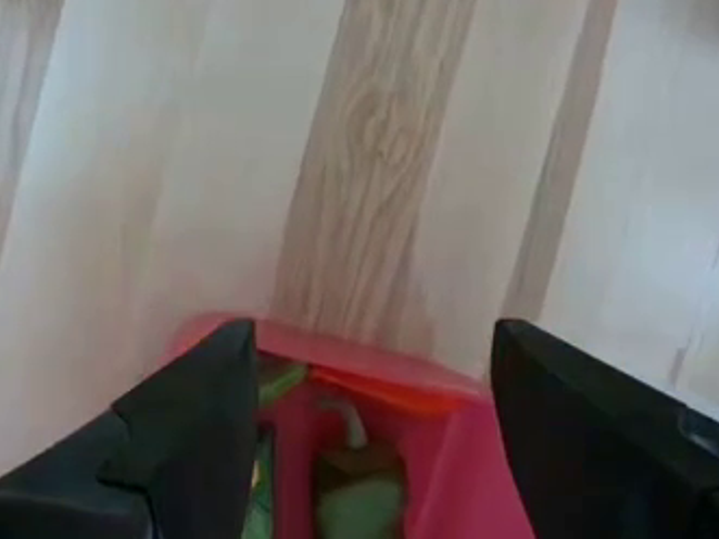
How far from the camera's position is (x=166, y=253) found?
233mm

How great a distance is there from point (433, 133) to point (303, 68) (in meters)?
0.053

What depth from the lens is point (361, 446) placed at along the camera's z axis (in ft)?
0.784

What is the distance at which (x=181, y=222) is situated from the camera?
0.763 feet

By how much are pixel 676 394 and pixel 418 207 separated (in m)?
0.140

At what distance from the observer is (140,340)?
23.5 cm

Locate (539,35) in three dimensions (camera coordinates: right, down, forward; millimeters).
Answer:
(66, -86, 260)

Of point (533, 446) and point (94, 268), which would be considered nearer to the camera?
point (533, 446)

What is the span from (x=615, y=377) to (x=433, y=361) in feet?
0.601

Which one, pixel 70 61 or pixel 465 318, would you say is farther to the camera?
pixel 465 318

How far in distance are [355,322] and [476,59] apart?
105 millimetres

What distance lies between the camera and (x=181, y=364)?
0.088 m

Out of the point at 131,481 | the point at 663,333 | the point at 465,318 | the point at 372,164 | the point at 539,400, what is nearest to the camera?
the point at 131,481

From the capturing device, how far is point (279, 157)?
23.9 centimetres

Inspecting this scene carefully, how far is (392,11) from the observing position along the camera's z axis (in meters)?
0.242

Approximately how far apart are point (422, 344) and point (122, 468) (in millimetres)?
209

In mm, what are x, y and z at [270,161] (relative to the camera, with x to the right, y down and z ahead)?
(-31, -37, 238)

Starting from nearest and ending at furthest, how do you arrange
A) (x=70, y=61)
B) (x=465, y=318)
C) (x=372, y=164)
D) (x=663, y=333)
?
(x=70, y=61) → (x=372, y=164) → (x=465, y=318) → (x=663, y=333)

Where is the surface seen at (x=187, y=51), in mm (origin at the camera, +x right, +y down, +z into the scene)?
(-56, -72, 224)

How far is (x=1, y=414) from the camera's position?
0.226 meters

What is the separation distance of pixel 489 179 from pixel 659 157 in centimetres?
7.3

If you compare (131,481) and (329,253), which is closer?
(131,481)

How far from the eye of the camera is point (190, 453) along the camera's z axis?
69 mm
